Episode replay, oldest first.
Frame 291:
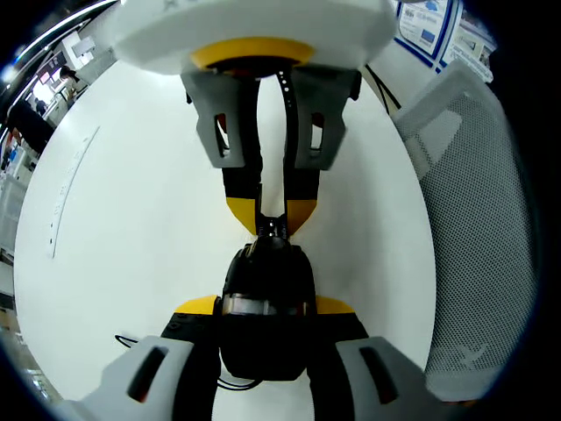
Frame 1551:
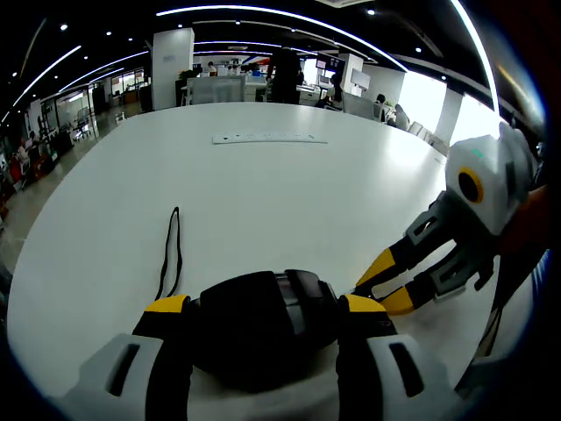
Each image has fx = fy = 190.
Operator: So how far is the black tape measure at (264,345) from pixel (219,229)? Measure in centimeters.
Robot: 15.3 cm.
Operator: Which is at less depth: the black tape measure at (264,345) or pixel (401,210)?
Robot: The black tape measure at (264,345).
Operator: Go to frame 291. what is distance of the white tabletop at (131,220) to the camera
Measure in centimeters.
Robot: 16.2 cm.
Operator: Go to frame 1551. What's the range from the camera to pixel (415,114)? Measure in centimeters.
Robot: 332.4 cm.
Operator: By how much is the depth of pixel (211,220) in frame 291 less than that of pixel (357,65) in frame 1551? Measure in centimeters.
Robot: 368.5 cm.
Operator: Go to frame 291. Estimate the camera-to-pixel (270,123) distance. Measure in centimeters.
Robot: 20.9 cm.
